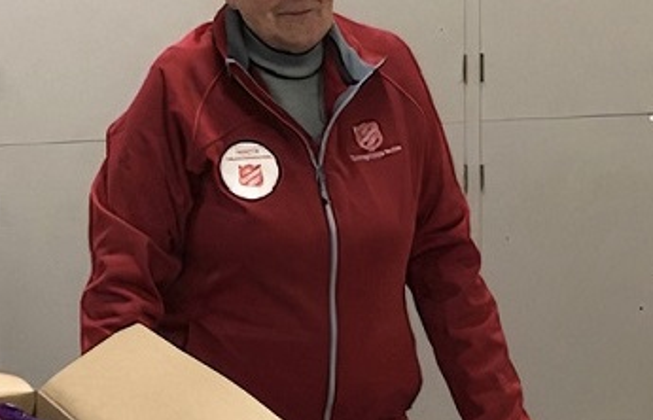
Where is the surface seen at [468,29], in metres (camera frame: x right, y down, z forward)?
(0.36, -0.46, 4.49)

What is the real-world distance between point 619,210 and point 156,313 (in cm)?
224

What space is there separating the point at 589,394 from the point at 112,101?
1.57 metres

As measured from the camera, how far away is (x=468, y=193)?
453 cm

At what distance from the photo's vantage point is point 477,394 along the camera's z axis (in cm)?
293

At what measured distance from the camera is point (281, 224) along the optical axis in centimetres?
279

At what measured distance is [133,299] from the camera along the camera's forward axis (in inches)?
108

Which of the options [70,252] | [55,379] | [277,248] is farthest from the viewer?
[70,252]

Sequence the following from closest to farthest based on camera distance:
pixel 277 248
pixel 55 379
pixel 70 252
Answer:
pixel 55 379 < pixel 277 248 < pixel 70 252

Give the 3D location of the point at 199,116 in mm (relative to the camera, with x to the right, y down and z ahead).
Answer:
(-199, -147, 2792)

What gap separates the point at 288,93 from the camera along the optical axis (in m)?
2.87

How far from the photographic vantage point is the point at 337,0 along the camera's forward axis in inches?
170

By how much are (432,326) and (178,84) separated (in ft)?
2.00

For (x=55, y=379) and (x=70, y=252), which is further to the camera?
(x=70, y=252)

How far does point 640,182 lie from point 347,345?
6.89 feet

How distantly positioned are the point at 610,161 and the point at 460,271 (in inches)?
71.7

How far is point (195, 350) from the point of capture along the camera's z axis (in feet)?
9.43

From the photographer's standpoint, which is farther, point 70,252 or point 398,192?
point 70,252

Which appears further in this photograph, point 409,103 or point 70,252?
point 70,252

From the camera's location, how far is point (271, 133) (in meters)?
2.82

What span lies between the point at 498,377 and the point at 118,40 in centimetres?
155

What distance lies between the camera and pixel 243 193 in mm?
2796

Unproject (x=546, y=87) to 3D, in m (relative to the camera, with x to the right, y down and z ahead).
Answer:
(0.58, -0.32, 4.61)
